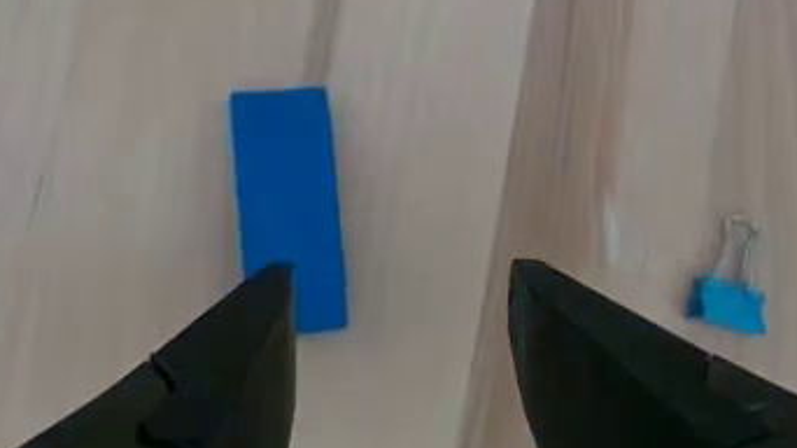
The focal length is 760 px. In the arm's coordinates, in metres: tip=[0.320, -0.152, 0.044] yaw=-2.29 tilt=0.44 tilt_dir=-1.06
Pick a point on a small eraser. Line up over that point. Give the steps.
Small eraser: pixel (287, 206)
Where the gripper would land: (344, 263)
Gap right in the picture ≈ -0.011 m
Gap up in the picture ≈ 0.011 m
Picture right, in the arm's axes = (cos(yaw), sin(yaw)) = (cos(-2.29), sin(-2.29)) = (-0.659, -0.752)
Picture up, in the arm's axes = (-sin(yaw), cos(yaw)) = (0.752, -0.659)
Move = gap right × picture right + gap up × picture up = -0.011 × (-0.659, -0.752) + 0.011 × (0.752, -0.659) = (0.016, 0.001) m
New position = tip + move = (0.320, -0.152) + (0.016, 0.001) = (0.336, -0.151) m
Length of the move = √(0.016² + 0.001²) = 0.016 m
Already lined up (within 0.02 m)? 0.016 < 0.02, so yes
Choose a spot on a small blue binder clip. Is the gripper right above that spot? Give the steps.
Small blue binder clip: pixel (728, 295)
Where the gripper would land: (344, 263)
Gap right in the picture ≈ 0.084 m
Gap up in the picture ≈ -0.008 m
Picture right, in the arm's axes = (cos(yaw), sin(yaw)) = (cos(-2.29), sin(-2.29)) = (-0.659, -0.752)
Picture up, in the arm's axes = (-sin(yaw), cos(yaw)) = (0.752, -0.659)
Move = gap right × picture right + gap up × picture up = 0.084 × (-0.659, -0.752) + (-0.008) × (0.752, -0.659) = (-0.061, -0.058) m
New position = tip + move = (0.320, -0.152) + (-0.061, -0.058) = (0.259, -0.210) m
Length of the move = √((-0.061)² + (-0.058)²) = 0.084 m
Lined up (within 0.02 m)? 0.084 ≥ 0.02, so no
